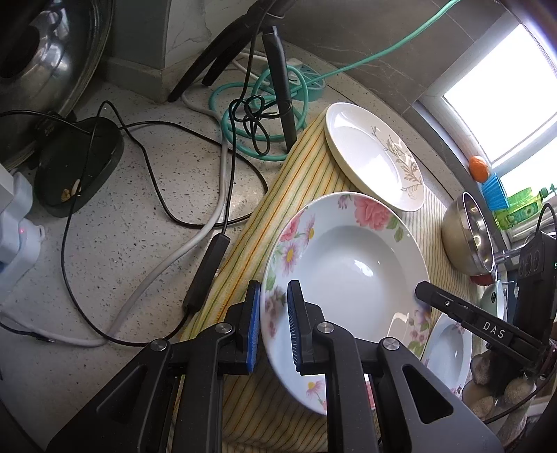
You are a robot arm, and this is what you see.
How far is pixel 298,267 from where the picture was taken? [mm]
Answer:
143 mm
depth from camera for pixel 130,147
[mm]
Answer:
192 mm
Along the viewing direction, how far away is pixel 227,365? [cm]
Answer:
6.3 cm
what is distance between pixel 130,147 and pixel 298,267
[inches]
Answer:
8.8 in
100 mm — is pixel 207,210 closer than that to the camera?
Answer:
no
